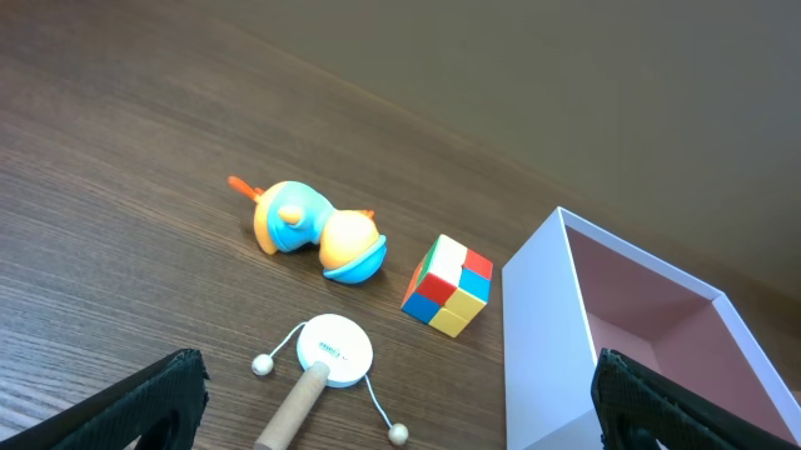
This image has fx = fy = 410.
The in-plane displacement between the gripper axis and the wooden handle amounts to 6 centimeters to the left and 11 centimeters down.
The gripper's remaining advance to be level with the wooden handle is 7 centimeters.
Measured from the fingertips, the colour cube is 21 centimeters away.
